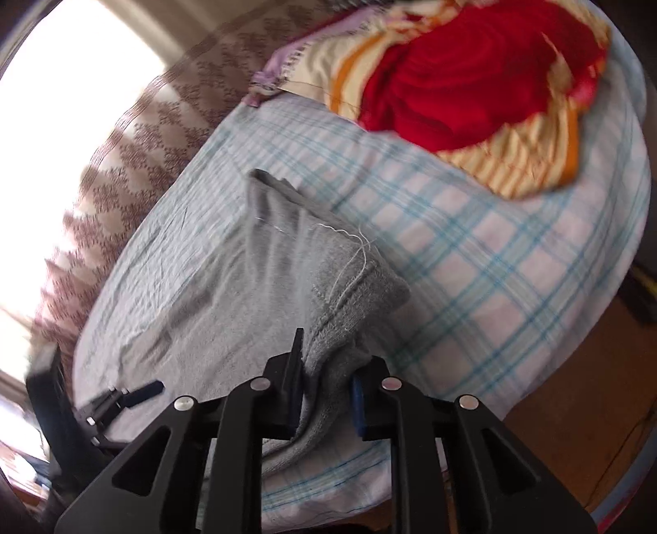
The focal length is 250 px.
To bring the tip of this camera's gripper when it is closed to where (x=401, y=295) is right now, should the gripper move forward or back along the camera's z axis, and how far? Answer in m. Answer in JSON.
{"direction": "back", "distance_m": 0.026}

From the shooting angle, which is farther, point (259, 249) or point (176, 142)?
point (176, 142)

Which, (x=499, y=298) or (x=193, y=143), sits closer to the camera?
(x=499, y=298)

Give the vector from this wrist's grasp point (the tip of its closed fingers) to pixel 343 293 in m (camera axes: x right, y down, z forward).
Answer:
(0.006, -0.028, -0.028)

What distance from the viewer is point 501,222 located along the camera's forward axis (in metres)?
0.11

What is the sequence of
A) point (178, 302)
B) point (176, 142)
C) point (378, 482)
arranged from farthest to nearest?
point (176, 142), point (178, 302), point (378, 482)

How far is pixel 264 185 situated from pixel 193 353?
0.18m

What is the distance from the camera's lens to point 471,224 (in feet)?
0.39

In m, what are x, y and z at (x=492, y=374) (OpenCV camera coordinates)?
(0.069, 0.042, 0.082)

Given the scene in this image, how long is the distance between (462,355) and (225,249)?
0.793 ft

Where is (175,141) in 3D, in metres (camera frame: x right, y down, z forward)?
(-0.566, -0.495, 0.742)

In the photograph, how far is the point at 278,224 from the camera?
186 millimetres

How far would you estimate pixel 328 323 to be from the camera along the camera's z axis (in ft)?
0.32

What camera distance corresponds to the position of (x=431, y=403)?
70mm

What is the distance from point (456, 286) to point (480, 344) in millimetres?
31

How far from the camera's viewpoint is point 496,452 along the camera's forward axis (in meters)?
0.05

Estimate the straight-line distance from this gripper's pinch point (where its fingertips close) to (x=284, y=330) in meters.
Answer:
0.04

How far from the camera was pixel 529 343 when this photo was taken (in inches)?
2.98

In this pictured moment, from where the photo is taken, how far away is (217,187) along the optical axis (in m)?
0.40

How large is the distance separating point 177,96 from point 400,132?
2.835 ft

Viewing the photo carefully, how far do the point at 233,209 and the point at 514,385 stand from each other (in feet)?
1.12

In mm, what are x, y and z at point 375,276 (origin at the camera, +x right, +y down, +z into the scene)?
(20, 2, 100)

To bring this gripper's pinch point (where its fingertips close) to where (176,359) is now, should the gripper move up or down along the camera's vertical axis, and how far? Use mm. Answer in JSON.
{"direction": "down", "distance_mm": 63}

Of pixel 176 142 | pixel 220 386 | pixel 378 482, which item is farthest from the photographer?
pixel 176 142

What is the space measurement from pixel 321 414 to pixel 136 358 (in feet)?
1.26

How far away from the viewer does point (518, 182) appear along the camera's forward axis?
0.10m

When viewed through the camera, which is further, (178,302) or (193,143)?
(193,143)
